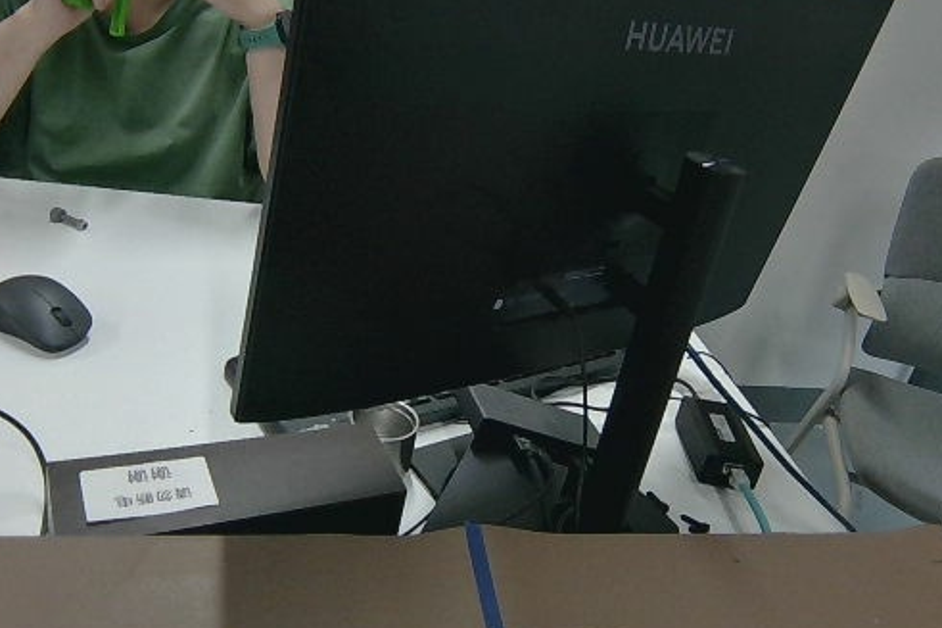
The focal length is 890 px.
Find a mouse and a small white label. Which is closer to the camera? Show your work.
Mouse: pixel (27, 306), depth ~ 79.5 cm
Small white label: pixel (148, 488), depth ~ 57.9 cm
Comparison: 57.9 < 79.5
Answer: small white label
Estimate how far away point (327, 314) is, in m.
0.536
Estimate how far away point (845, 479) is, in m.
1.564
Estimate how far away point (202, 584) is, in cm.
47.9
